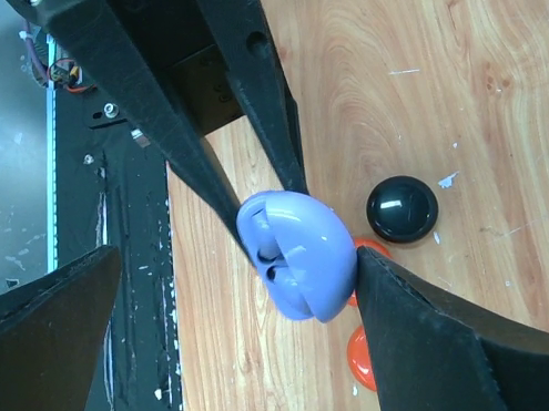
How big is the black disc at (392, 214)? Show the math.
Actual size ≈ 4.8 cm
Endpoints: (370, 225), (433, 194)
Size in the image = √((433 − 370)² + (225 − 194)²) = 70 px
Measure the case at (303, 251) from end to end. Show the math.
Actual size ≈ 4.8 cm
Endpoints: (270, 190), (337, 314)
Size in the image = √((337 − 270)² + (314 − 190)²) = 141 px
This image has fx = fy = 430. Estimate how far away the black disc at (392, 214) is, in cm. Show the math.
Depth = focal length × actual size ÷ size in the image = 430 × 4.8 ÷ 70 = 29.5 cm
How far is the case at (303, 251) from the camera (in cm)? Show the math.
Depth = focal length × actual size ÷ size in the image = 430 × 4.8 ÷ 141 = 14.6 cm
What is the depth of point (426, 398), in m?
0.089
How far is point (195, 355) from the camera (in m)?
0.348
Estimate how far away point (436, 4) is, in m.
0.341
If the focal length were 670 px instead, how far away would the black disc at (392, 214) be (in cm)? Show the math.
Depth = focal length × actual size ÷ size in the image = 670 × 4.8 ÷ 70 = 45.9 cm
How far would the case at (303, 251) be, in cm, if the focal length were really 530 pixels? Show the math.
Depth = focal length × actual size ÷ size in the image = 530 × 4.8 ÷ 141 = 18.0 cm
